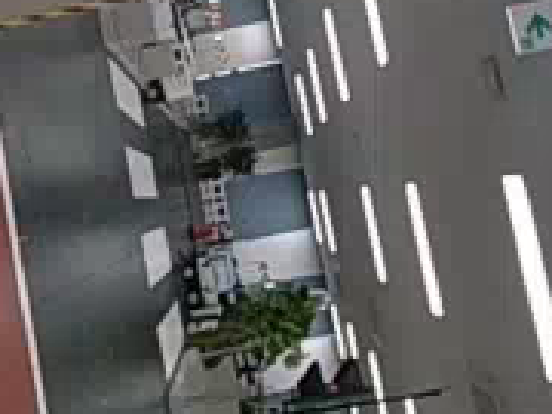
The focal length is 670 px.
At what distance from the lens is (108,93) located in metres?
6.388

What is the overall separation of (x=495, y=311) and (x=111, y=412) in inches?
111.30

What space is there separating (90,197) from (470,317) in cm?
321.0

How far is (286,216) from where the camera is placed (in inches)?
439.77

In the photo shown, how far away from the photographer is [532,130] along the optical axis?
389.4 cm

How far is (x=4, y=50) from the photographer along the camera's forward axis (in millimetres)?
3434

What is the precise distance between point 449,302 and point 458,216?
1.119 m

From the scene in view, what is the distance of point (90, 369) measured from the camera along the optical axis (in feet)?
13.303

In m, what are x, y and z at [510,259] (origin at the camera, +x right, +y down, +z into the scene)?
(1.489, 0.325, 4.663)

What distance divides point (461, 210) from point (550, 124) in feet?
5.893

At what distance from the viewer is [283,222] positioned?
11166 millimetres

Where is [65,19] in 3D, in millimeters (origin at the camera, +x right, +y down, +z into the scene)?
(-1675, -1492, 5040)

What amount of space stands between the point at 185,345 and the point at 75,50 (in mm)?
4519

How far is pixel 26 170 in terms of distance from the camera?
347.2 cm

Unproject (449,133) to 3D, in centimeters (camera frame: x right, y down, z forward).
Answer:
(129.3, -57.3, 533.1)

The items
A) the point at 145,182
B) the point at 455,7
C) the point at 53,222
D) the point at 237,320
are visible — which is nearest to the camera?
the point at 53,222

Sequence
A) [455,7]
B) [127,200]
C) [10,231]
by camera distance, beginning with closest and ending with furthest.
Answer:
[10,231]
[455,7]
[127,200]

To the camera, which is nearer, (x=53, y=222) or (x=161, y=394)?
(x=53, y=222)

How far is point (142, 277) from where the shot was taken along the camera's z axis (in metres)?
6.387

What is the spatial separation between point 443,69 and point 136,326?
324.0 centimetres

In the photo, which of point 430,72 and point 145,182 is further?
point 145,182

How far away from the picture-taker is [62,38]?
4872mm
